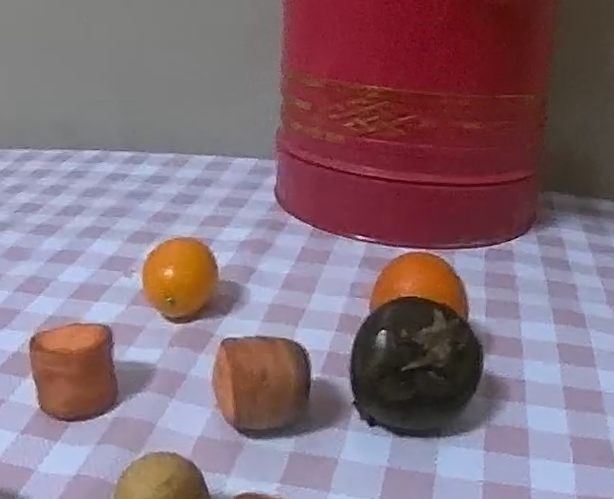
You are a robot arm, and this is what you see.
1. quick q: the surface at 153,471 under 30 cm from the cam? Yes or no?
yes
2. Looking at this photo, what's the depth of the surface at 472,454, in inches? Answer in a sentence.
The distance from the camera to the surface at 472,454 is 8.3 in.
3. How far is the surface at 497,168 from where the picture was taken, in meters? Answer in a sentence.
Measured from the camera, the surface at 497,168 is 0.349 m away.
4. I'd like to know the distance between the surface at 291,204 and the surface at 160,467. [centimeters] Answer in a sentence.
Measured point to point, the surface at 291,204 and the surface at 160,467 are 23.9 cm apart.
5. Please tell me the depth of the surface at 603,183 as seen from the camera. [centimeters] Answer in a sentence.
Measured from the camera, the surface at 603,183 is 46.4 cm away.
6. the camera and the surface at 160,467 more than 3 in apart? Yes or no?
yes
